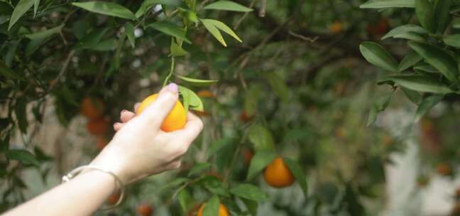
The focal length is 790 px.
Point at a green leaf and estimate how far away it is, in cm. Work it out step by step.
Position in the image: (421, 84)
Endpoints: (388, 77), (452, 91)
Size in pixels = √((452 - 388)² + (91 - 77)²) = 66 px
Actual size ≈ 7.8 cm
Depth = focal length × actual size / size in pixels = 790 × 7.8 / 66 = 93.4 cm
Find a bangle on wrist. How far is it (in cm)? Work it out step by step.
Position in the image: (99, 169)
Endpoints: (72, 170), (123, 192)
Size in pixels = √((123 - 72)² + (192 - 170)²) = 56 px
Actual size ≈ 6.2 cm
Depth = focal length × actual size / size in pixels = 790 × 6.2 / 56 = 87.5 cm
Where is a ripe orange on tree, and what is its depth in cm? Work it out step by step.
Position in the image: (171, 118)
Endpoints: (142, 101), (184, 123)
Size in pixels = √((184 - 142)² + (123 - 101)²) = 47 px
Actual size ≈ 5.8 cm
Depth = focal length × actual size / size in pixels = 790 × 5.8 / 47 = 97.5 cm
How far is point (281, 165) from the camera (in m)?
1.35
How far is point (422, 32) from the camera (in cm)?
96.5
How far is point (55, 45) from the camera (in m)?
1.33
